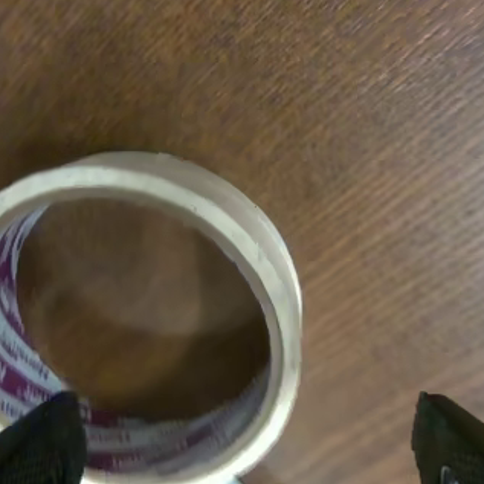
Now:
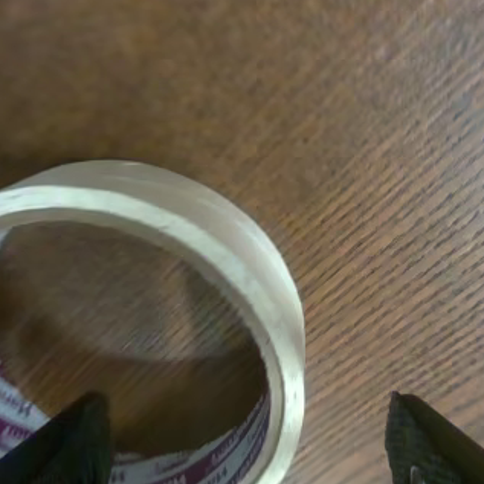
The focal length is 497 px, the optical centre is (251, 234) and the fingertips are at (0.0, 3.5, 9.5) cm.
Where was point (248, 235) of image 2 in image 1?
[262, 224]
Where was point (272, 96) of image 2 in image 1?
[288, 107]
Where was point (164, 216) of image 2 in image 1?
[194, 198]
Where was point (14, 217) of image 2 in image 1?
[65, 192]
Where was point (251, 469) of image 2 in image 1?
[242, 438]
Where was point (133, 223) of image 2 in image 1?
[167, 203]
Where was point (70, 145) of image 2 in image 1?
[111, 137]
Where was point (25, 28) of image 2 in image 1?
[81, 33]
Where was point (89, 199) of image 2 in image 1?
[132, 180]
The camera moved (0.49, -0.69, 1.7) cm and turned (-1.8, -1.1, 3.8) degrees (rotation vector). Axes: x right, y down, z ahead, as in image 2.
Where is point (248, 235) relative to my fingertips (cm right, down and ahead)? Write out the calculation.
Match in image 1: (262, 224)
Lens distortion: small
Corrected for the turn = (262, 224) rotated by (1.8, 1.1, -3.8) degrees = (270, 207)
Disparity in y = 207 - 235 = -28 px
Pixels from centre = 207 - 234 = -27 px
Depth = (focal length · move down - pixels from centre · move ahead) / disparity = (497 · (-0.69) - (-27) · 1.7) / (-28) = (-342.93 - (-45.9)) / (-28) = -297.03 / (-28) = 10.6 cm
Right of the camera = (x - centre x) · depth / focal length = (248 - 251) · 10.6 / 497 = -0.1 cm
Down from the camera = (y - centre y) · depth / focal length = (235 - 234) · 10.6 / 497 = 0.0 cm
From the fingertips = (right, down, depth) - fingertips = (-0.1, 0.0, 10.6) - (0.0, 3.5, 9.5) = (-0.1, -3.5, 1.1) cm
Between the fingers? no
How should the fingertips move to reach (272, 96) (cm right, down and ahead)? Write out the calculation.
Match in image 1: (288, 107)
Lens distortion: small
Corrected for the turn = (288, 107) rotated by (1.8, 1.1, -3.8) degrees = (289, 88)
Disparity in x = 289 - 272 = 17 px
Pixels from centre = 289 - 251 = 38 px
Depth = (focal length · move right - pixels from centre · move ahead) / disparity = (497 · 0.49 - 38 · 1.7) / 17 = (243.53 - 64.6) / 17 = 178.93 / 17 = 10.5 cm
Right of the camera = (x - centre x) · depth / focal length = (272 - 251) · 10.5 / 497 = 0.4 cm
Down from the camera = (y - centre y) · depth / focal length = (96 - 234) · 10.5 / 497 = -2.9 cm
From the fingertips = (right, down, depth) - fingertips = (0.4, -2.9, 10.5) - (0.0, 3.5, 9.5) = (0.4, -6.4, 1.0) cm
Between the fingers? no
